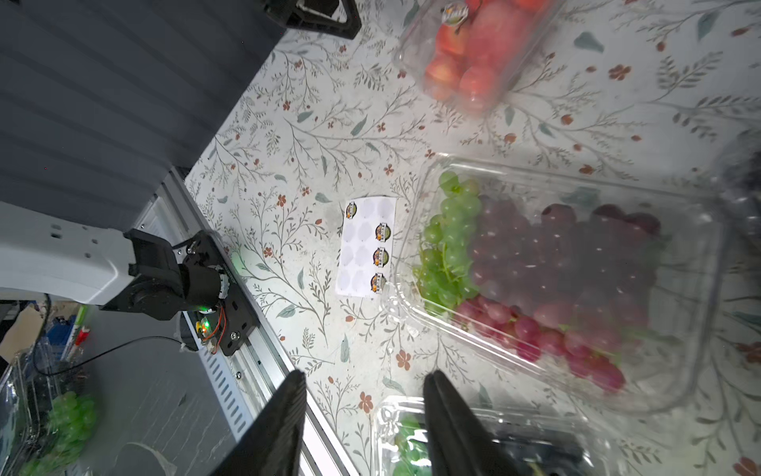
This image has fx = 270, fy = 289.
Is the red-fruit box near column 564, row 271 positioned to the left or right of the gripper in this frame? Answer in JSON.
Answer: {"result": "right"}
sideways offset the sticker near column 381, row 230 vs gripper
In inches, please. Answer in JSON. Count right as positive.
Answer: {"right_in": 0.5}
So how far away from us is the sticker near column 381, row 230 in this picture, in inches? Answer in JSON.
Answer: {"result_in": 13.1}
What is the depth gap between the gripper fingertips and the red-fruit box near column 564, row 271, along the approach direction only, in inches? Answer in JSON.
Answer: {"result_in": 4.2}
